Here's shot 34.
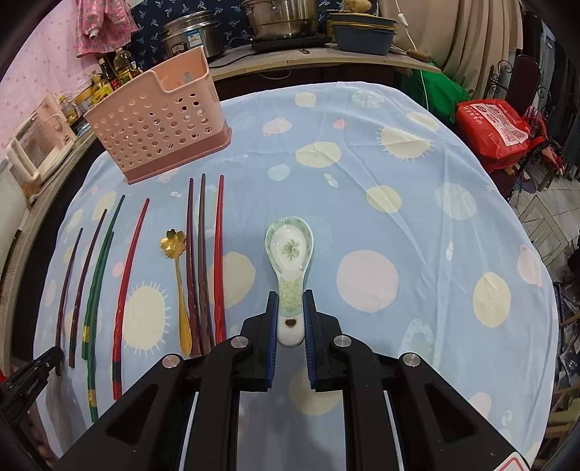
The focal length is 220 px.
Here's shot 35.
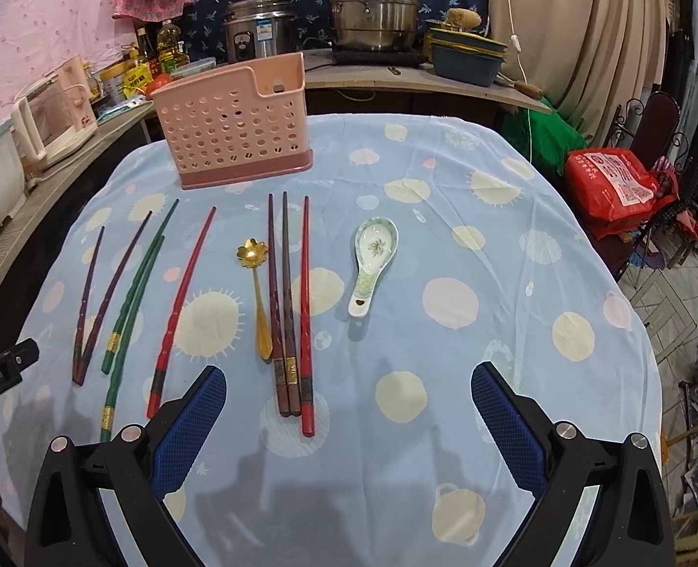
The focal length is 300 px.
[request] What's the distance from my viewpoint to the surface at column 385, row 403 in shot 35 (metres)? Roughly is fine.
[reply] Approx. 0.18 meters
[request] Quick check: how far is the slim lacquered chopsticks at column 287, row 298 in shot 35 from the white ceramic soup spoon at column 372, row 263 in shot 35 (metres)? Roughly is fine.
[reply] Approx. 0.08 meters
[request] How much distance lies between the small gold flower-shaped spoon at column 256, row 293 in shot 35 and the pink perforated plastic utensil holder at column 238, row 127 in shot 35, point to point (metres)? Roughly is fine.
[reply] Approx. 0.21 meters
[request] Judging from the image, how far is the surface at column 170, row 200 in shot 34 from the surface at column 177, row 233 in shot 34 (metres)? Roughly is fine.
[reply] Approx. 0.07 meters
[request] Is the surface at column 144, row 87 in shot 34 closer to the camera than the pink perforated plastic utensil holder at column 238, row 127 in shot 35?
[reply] Yep
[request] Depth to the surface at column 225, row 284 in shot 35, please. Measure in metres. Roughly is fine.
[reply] Approx. 0.25 meters
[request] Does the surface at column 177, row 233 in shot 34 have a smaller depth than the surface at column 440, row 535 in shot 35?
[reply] Nope
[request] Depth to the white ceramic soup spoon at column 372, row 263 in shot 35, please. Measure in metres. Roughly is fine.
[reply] Approx. 0.25 meters
